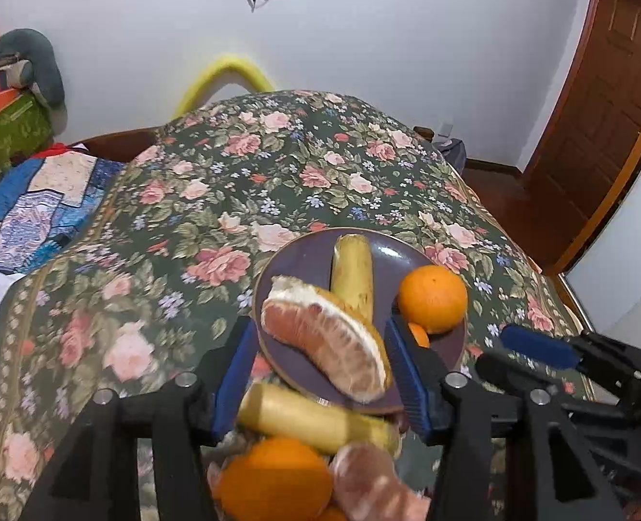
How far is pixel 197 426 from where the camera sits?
65 millimetres

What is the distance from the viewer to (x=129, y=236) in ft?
1.10

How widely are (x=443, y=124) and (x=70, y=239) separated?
6.119 feet

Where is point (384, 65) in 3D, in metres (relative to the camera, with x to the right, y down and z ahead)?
(0.317, -0.964, 1.222)

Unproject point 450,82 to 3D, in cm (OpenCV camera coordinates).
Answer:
(73.1, -99.1, 133.4)

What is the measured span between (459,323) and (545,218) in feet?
6.82

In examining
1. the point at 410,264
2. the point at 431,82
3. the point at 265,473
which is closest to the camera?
the point at 265,473

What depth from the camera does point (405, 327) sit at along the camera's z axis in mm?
110

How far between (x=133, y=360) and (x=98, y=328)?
1.76 inches

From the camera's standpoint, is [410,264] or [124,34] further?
[124,34]

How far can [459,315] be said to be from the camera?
0.765 feet

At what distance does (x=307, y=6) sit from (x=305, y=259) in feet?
4.16

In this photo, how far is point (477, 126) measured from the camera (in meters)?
1.60

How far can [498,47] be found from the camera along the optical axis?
1154 mm

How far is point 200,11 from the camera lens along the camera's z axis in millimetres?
839

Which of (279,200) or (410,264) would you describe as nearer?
(410,264)

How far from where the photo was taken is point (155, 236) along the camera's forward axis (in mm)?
320

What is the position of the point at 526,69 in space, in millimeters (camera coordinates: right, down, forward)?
(1334, -1216, 1262)

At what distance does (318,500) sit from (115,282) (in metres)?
0.24

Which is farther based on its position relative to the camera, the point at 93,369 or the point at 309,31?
the point at 309,31

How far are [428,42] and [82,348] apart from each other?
5.544 feet

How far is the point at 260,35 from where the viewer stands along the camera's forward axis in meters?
1.00

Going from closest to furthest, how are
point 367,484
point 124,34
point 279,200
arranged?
point 367,484
point 279,200
point 124,34
